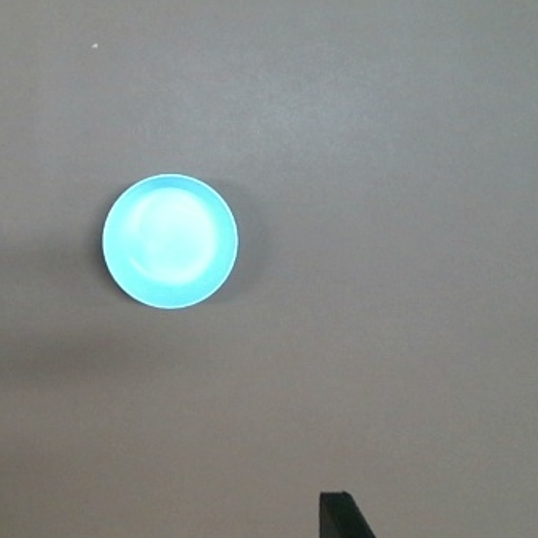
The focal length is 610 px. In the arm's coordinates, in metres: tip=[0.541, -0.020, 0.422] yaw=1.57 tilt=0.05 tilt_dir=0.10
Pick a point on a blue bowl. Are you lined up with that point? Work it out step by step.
Blue bowl: pixel (168, 226)
Going straight down, the gripper lands at: (162, 270)
Error right in the image ~ 0.007 m
Error up in the image ~ 0.042 m
Image right, in the arm's axes = (cos(yaw), sin(yaw)) = (cos(1.57), sin(1.57)) = (0.001, 1.000)
Image up, in the arm's axes = (-sin(yaw), cos(yaw)) = (-1.000, 0.001)
Move = error right * image right + error up * image up = 0.007 * (0.001, 1.000) + 0.042 * (-1.000, 0.001) = (-0.042, 0.007) m
Goal = tip + move = (0.541, -0.020) + (-0.042, 0.007) = (0.499, -0.013) m
Distance to move = sqrt((-0.042)**2 + 0.007**2) = 0.043 m
Lined up (within 0.02 m)? 0.043 >= 0.02, so no
